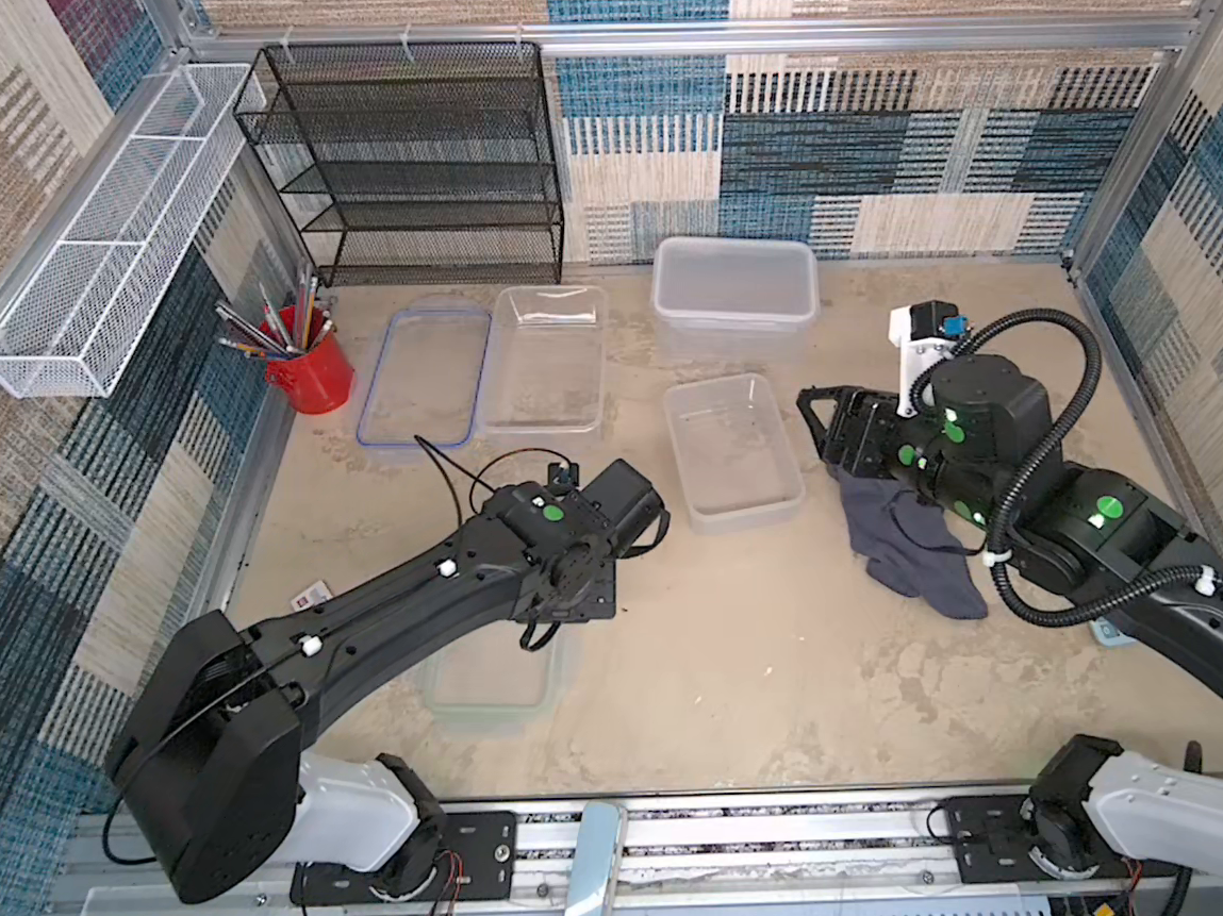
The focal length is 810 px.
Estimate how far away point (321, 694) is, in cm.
43.6
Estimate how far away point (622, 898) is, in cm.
73.5
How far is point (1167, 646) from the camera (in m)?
0.478
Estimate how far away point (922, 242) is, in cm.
124.1
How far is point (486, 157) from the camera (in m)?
1.112
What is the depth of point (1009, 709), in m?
0.827
